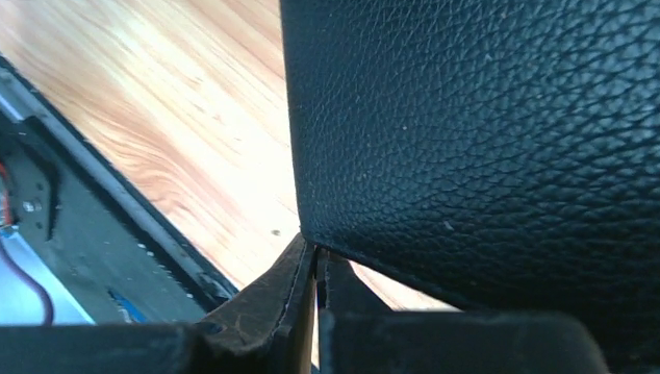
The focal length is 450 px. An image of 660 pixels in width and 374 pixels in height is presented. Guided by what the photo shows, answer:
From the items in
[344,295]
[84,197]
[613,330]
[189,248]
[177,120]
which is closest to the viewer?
[613,330]

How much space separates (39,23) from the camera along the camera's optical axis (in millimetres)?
263

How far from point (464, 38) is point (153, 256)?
24.6cm

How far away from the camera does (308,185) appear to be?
12.5 centimetres

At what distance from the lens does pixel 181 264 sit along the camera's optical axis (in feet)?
0.903

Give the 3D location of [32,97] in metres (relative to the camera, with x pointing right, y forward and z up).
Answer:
(-0.205, 0.309, 0.062)

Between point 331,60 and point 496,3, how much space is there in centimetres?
4.4

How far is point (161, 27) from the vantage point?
20.5cm

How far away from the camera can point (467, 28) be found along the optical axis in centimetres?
8.1

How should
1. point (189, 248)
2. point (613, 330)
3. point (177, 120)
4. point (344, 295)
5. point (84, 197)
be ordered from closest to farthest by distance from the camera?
point (613, 330) < point (344, 295) < point (177, 120) < point (189, 248) < point (84, 197)

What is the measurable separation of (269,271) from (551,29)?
7.8 cm

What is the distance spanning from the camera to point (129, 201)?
0.285 meters

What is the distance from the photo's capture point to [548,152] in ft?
0.236

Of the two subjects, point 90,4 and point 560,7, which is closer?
point 560,7

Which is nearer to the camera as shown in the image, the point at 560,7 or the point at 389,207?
the point at 560,7

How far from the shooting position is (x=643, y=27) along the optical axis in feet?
0.196

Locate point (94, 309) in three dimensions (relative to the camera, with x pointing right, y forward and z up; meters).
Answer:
(-0.181, 0.343, -0.095)

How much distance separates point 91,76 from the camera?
0.820ft

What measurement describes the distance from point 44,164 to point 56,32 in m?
0.100

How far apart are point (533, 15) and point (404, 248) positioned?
52 mm

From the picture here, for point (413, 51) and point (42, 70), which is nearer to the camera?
point (413, 51)

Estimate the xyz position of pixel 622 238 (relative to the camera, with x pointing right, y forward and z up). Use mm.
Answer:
(43, 64, -7)

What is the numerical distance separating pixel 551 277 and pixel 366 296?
35 millimetres
